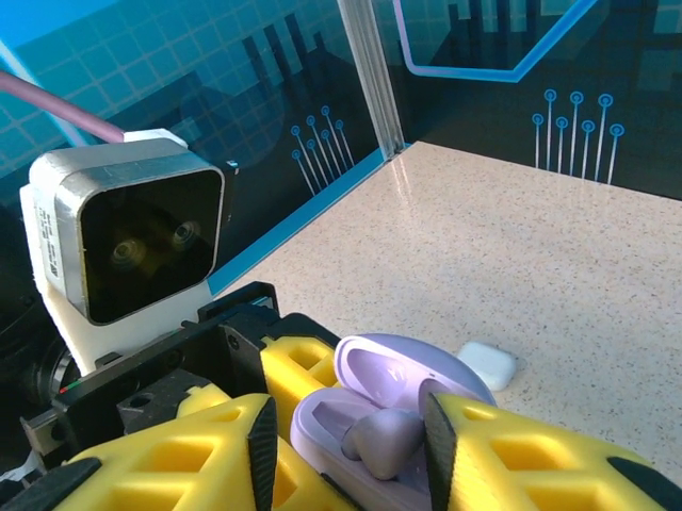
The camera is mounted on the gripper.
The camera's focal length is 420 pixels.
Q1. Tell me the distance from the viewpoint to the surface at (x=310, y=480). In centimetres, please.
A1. 10.0 centimetres

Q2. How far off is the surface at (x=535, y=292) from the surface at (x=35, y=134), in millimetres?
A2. 660 millimetres

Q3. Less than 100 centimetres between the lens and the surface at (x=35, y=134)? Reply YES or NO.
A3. YES

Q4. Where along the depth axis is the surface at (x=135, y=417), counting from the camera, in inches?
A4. 4.4 inches

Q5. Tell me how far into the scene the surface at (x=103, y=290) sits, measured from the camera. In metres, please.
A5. 0.107 metres

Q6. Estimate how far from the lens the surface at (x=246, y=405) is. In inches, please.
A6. 3.2 inches

